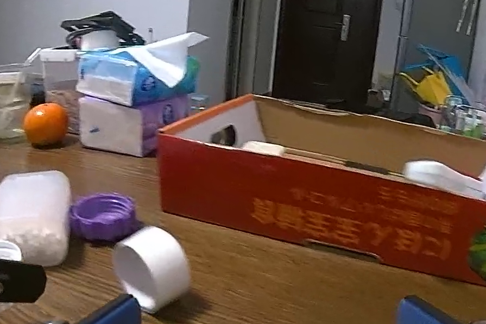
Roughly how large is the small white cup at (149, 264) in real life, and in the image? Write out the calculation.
True span ≈ 4.3 cm
Opposite edges: (131, 236), (173, 300)
Apparent span = √((173 - 131)² + (300 - 236)²) = 77 px
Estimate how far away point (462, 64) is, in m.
2.56
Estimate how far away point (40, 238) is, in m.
0.24
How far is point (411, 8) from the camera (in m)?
2.51
